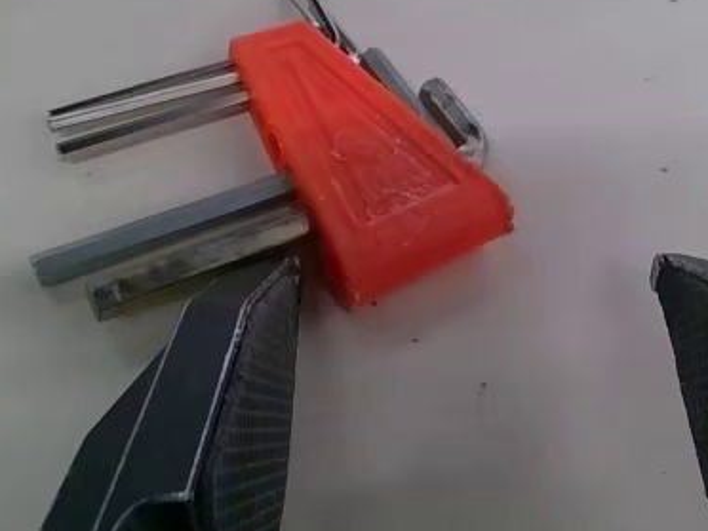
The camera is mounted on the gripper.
How far into the scene is the point at (303, 465), counting from the camera (mm)?

95 millimetres

How far into the scene is the point at (200, 406), counting from the camera (mm)?

66 millimetres

How far into the scene is the point at (672, 185), counting from the camera (mm)?

127 millimetres

How far into the scene is the point at (530, 530), counting from the camera (mm)?

94 millimetres

How far into the scene is the point at (370, 442), counting from the camera (mm)?

98 millimetres

How far into the scene is the point at (429, 322), counting from the camera (mm)?

108 millimetres

If I drew a straight line from the point at (370, 442) to the point at (299, 98), how long would it be (mm)?

53 millimetres

